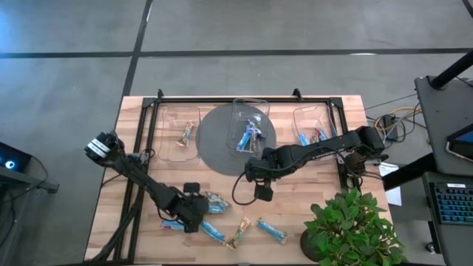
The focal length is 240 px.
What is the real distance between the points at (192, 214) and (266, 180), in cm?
26.9
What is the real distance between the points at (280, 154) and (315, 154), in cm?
9.7
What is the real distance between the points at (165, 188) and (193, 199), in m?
0.163
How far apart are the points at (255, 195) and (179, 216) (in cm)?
25.9
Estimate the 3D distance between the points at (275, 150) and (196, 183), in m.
0.380
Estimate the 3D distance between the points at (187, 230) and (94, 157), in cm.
40.9
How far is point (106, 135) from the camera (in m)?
0.682
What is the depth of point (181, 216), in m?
0.763
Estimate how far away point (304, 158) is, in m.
0.652
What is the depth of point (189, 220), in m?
0.738
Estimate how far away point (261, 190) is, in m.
0.790
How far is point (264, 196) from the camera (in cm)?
78.5
